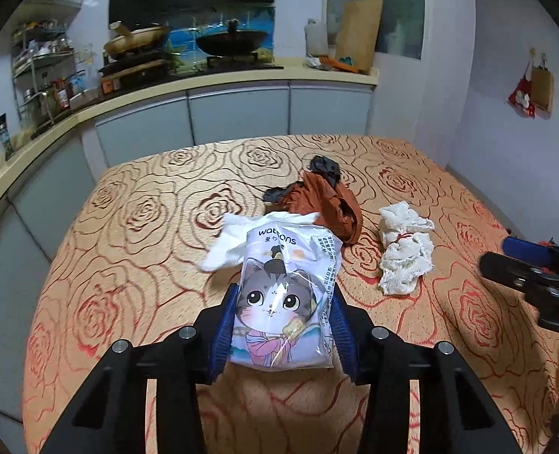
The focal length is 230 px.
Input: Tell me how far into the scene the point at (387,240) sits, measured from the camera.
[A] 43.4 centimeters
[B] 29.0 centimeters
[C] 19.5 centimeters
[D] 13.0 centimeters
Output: [C]
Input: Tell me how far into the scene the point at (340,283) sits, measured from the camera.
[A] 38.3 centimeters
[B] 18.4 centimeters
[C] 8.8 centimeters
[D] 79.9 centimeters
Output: [B]
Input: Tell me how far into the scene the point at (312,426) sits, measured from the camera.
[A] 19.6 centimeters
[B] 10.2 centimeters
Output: [B]
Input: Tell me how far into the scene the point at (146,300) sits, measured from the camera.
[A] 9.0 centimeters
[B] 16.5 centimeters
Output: [B]
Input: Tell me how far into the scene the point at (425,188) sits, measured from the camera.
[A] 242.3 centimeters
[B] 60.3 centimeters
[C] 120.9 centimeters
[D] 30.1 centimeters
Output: [D]
